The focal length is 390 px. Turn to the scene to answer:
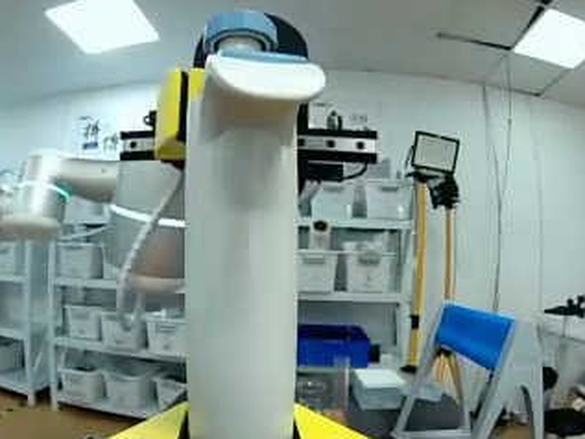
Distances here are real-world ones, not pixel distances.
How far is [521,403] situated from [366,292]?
1.76 meters

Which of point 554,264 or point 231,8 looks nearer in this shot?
point 231,8

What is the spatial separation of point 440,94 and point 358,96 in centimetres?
67.9

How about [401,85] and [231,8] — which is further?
[401,85]

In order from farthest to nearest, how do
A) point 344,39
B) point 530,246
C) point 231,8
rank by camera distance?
1. point 530,246
2. point 344,39
3. point 231,8

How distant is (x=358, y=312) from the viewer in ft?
8.85

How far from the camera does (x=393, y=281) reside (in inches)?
103.22

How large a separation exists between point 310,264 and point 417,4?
1703 millimetres

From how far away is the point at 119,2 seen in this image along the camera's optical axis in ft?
6.29

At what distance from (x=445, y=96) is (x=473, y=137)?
1.270ft

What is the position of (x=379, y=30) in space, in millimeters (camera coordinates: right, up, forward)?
(604, 1267, 2351)

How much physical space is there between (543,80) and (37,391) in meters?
4.82

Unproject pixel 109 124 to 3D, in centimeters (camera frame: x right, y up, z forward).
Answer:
(-149.7, 83.7, 295.3)

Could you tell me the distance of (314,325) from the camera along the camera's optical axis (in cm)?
261.1

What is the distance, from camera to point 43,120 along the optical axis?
300.4cm

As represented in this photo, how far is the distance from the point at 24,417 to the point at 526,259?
3.86 meters

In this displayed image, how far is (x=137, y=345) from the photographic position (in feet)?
7.01

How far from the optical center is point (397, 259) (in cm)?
263.1

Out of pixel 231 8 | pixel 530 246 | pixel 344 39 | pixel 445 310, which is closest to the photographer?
pixel 445 310

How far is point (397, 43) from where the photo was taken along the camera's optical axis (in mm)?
2487

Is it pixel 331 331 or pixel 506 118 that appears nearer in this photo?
pixel 331 331

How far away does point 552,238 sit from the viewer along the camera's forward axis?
2.71m

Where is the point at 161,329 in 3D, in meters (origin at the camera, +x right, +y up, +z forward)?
(-0.745, -0.622, 2.076)
